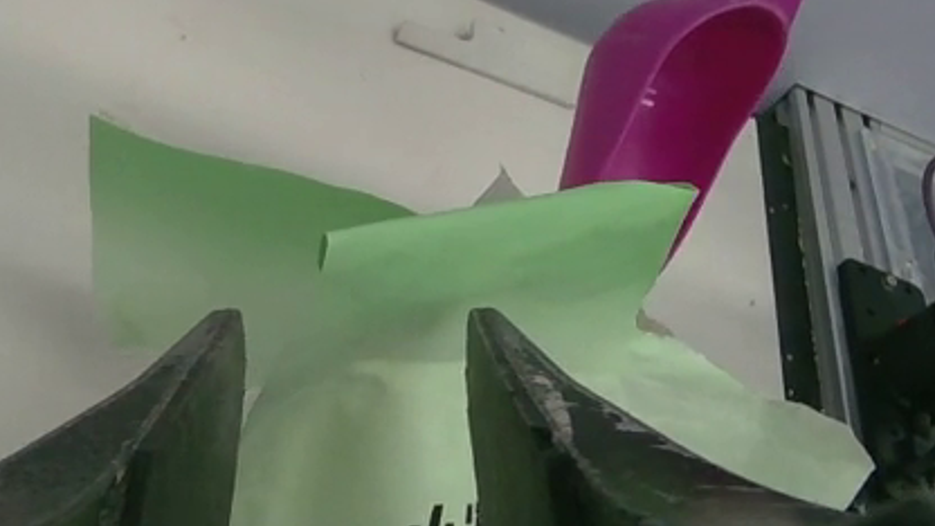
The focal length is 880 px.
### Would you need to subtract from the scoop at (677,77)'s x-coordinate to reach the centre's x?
Yes

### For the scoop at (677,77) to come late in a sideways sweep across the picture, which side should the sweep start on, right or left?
Left

